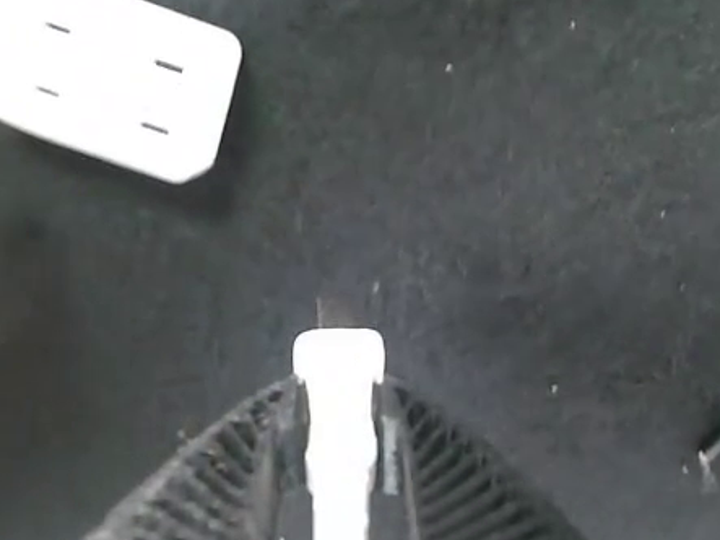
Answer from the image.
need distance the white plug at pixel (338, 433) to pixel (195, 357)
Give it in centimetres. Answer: 6.3
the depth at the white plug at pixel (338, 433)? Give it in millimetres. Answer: 124
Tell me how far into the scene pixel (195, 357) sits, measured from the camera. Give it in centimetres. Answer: 17.5
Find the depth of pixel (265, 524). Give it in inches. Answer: 3.8
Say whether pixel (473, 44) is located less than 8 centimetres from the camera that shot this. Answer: no
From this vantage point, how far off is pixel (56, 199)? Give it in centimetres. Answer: 16.8
